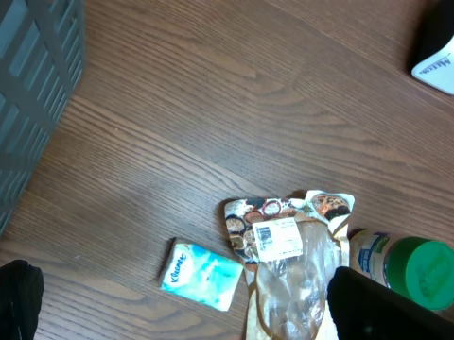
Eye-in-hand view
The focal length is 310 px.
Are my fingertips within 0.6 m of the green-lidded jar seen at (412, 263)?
yep

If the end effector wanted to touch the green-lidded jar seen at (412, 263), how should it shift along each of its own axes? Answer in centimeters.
22.0 cm to the right, 13.4 cm down, 15.0 cm forward

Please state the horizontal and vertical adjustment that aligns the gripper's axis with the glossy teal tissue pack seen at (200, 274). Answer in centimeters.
2.0 cm to the right, 15.8 cm down

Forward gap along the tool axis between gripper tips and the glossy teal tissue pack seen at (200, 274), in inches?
around 6.3 in

